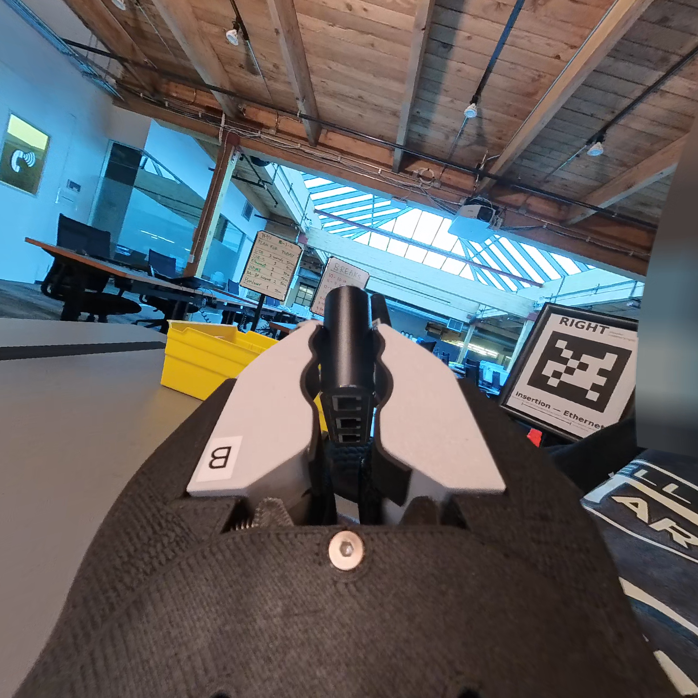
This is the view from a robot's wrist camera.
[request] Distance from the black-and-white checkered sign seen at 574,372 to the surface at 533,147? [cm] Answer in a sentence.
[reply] Between the surface at 533,147 and the black-and-white checkered sign seen at 574,372, the distance is 372.9 centimetres.
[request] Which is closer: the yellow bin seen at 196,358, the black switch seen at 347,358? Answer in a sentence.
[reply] Of the yellow bin seen at 196,358 and the black switch seen at 347,358, the camera is closer to the black switch.
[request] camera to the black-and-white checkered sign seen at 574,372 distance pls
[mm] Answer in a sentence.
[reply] The black-and-white checkered sign seen at 574,372 lies at roughly 676 millimetres from the camera.
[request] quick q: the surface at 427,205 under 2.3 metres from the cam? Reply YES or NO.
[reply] NO
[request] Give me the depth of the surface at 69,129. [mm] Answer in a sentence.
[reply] The surface at 69,129 has a depth from the camera of 3984 millimetres.
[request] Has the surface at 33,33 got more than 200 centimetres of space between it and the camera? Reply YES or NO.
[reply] YES
